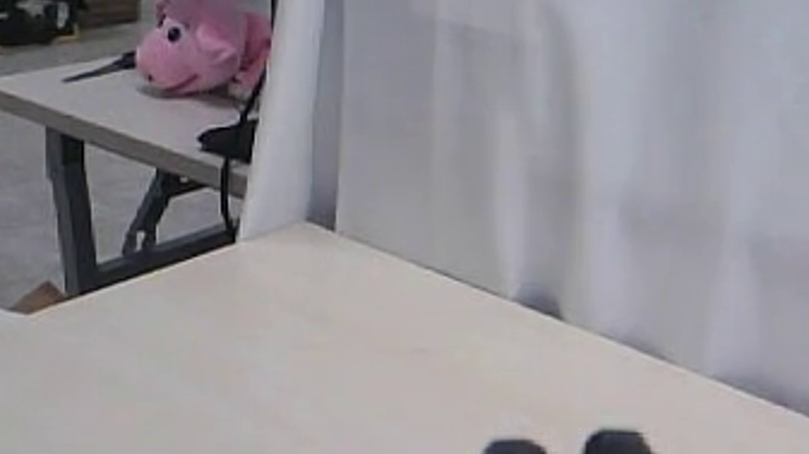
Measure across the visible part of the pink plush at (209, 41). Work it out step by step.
True span: about 10.9 cm
Edges: (184, 93), (229, 3)
Span in the image = sqrt((229 - 184)^2 + (93 - 3)^2) = 101 px
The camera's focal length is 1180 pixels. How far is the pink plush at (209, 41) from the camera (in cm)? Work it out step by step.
Depth = focal length * true span / span in the image = 1180 * 10.9 / 101 = 127.3 cm
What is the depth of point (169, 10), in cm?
129.1
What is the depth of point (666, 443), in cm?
77.6
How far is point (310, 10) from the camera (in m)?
0.932
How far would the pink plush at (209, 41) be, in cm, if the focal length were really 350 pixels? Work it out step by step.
Depth = focal length * true span / span in the image = 350 * 10.9 / 101 = 37.8 cm
